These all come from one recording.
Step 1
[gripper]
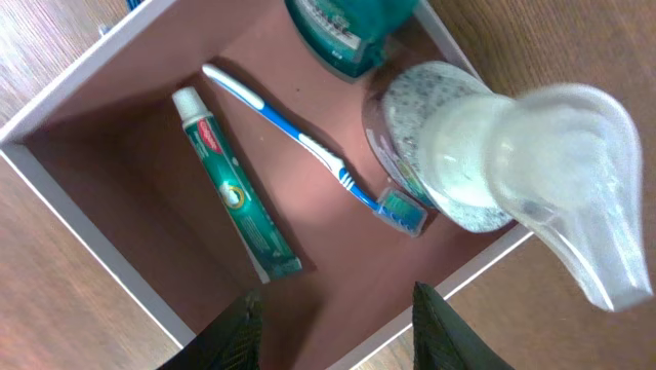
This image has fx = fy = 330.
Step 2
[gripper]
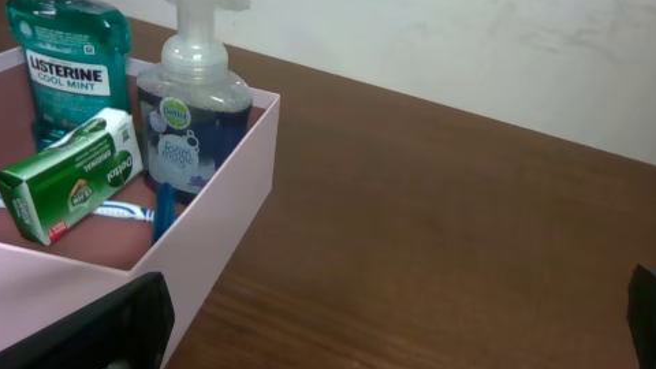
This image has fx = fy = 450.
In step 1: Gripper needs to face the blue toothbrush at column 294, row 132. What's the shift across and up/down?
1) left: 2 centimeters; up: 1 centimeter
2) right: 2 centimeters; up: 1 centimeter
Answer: 1)
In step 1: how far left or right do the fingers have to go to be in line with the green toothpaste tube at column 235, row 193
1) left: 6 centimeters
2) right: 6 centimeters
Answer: 1)
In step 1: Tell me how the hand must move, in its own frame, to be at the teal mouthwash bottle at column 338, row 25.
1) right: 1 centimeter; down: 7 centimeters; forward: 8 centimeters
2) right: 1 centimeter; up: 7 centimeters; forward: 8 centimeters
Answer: 2)
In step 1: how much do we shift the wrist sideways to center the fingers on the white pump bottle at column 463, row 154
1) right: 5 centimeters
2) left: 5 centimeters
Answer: 1)
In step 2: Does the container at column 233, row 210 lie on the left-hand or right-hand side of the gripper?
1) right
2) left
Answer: 2)
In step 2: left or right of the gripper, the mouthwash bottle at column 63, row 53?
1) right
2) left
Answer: 2)
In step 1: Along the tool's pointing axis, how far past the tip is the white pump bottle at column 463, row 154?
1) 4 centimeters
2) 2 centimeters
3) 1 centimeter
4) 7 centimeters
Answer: 1)
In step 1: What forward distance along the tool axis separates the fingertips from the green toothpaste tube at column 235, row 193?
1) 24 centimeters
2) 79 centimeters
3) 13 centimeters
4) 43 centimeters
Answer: 3)
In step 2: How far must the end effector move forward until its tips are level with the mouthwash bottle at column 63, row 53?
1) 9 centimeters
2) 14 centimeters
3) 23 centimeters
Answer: 3)
